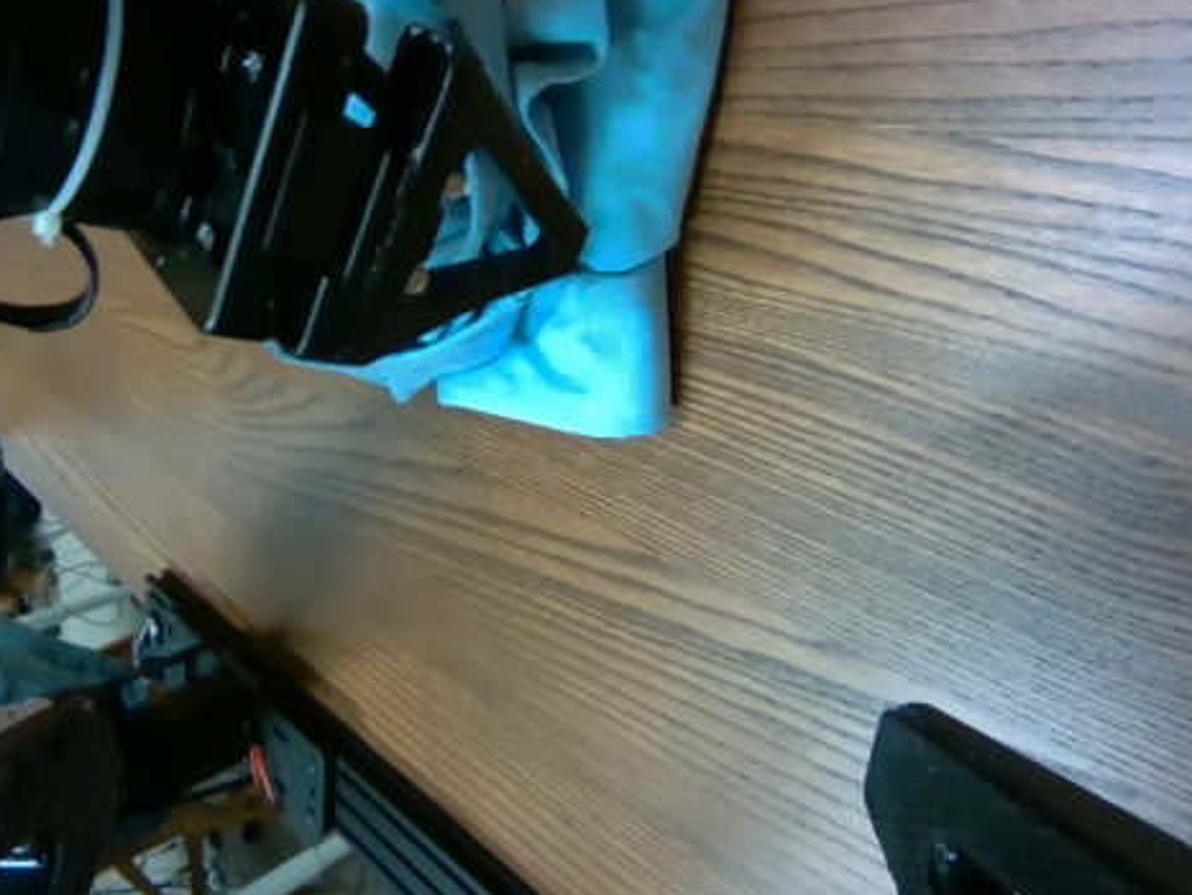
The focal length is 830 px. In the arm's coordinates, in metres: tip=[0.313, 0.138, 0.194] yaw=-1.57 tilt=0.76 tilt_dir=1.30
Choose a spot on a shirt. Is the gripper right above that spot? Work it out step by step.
Shirt: pixel (576, 369)
Going straight down, the gripper lands at: (965, 436)
Offset right in the image ~ -0.121 m
Offset up in the image ~ 0.010 m
Image right, in the arm's axes = (cos(yaw), sin(yaw)) = (cos(-1.57), sin(-1.57)) = (0.001, -1.000)
Image up, in the arm's axes = (-sin(yaw), cos(yaw)) = (1.000, 0.001)
Move = offset right * image right + offset up * image up = -0.121 * (0.001, -1.000) + 0.010 * (1.000, 0.001) = (0.010, 0.121) m
New position = tip + move = (0.313, 0.138) + (0.010, 0.121) = (0.323, 0.259) m
Distance to move = sqrt(0.010**2 + 0.121**2) = 0.121 m
Lined up (within 0.02 m)? 0.121 >= 0.02, so no
